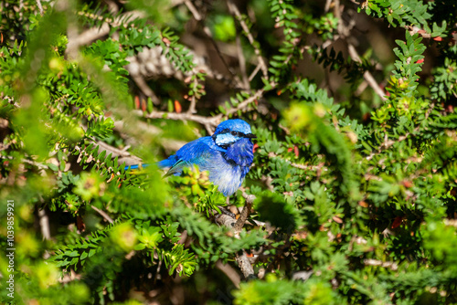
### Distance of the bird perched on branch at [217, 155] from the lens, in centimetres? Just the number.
41

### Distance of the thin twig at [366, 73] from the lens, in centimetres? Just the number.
41

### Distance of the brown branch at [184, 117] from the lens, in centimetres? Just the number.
39

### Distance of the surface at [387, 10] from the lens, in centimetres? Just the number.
31

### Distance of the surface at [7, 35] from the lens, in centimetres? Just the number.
35

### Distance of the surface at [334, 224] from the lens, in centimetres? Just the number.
27

